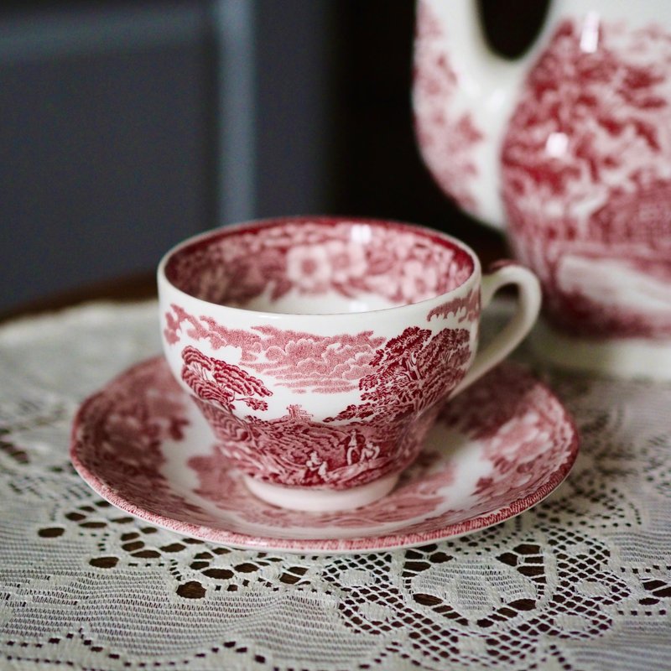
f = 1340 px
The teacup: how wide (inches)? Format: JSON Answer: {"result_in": 3.1}
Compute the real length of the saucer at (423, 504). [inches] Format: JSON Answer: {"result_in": 5.5}
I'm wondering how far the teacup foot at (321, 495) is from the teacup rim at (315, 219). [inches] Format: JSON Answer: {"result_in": 3.7}
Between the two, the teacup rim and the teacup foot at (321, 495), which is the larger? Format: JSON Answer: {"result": "teacup rim"}
